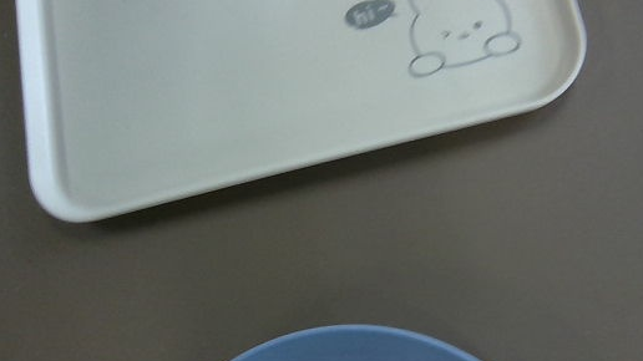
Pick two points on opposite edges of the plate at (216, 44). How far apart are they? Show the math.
Actual size ≈ 31.8 cm
Opposite edges: (22, 63), (581, 22)
Apparent size = sqrt((581 - 22)^2 + (63 - 22)^2) = 561 px
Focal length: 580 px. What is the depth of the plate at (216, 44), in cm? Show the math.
Distance from the camera = focal length * actual size / apparent size = 580 * 31.8 / 561 = 32.9 cm
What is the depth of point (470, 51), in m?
0.31
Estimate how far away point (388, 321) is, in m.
0.29
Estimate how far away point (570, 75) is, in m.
0.29
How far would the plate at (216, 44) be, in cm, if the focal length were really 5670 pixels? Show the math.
Distance from the camera = focal length * actual size / apparent size = 5670 * 31.8 / 561 = 321.4 cm
